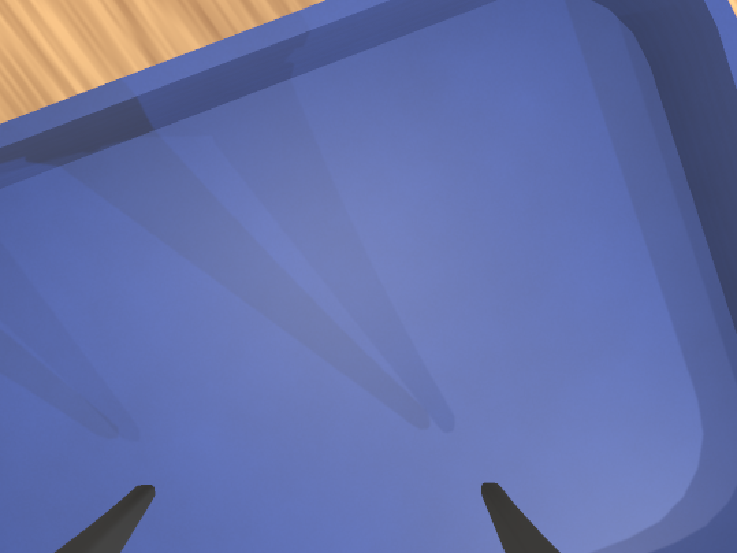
- Is it more than 40 cm from the camera to the tray at (x=376, y=303)?
(a) No (b) Yes
- a
- Quick one: depth of the point at (x=100, y=285)?
(a) 8.1 cm (b) 4.4 cm (c) 15.1 cm (d) 28.0 cm
- c
- What's the depth to the point at (x=587, y=21)?
(a) 8.8 cm (b) 15.3 cm (c) 26.8 cm
- b
- does the point at (x=231, y=381) sit further than 9 cm away from the lens
(a) Yes (b) No
- a
- How far is the tray at (x=376, y=303) located from the point at (x=503, y=229)?
(a) 2.4 cm (b) 8.5 cm (c) 4.5 cm (d) 15.9 cm
- c
- i need the depth for the point at (x=116, y=363)
(a) 15.3 cm (b) 8.8 cm (c) 5.1 cm
- a
- Kindly provide the distance between the point at (x=587, y=21) and the point at (x=10, y=494).
(a) 11.8 cm (b) 23.0 cm
- b
- How far into the scene is the point at (x=10, y=494), counting from the camera?
(a) 15.4 cm (b) 24.0 cm
- a
